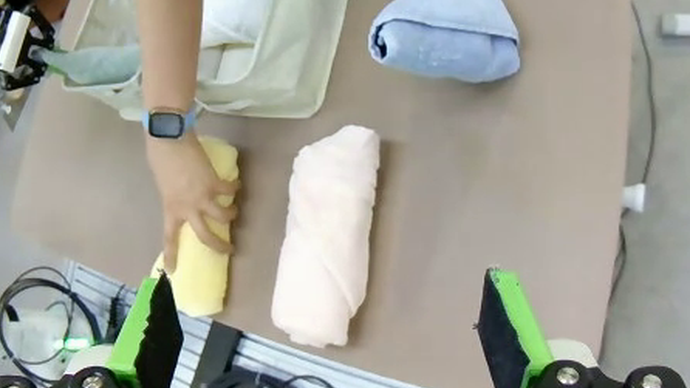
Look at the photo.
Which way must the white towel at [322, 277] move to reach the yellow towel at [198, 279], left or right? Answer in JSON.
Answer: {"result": "left"}
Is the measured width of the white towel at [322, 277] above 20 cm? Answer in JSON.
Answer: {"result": false}
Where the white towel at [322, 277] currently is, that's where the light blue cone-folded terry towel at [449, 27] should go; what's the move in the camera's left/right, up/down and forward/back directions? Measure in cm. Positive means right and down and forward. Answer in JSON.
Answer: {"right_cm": -11.9, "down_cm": 24.9, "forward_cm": 5.9}
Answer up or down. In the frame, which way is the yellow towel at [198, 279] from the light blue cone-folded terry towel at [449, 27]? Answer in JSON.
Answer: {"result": "down"}
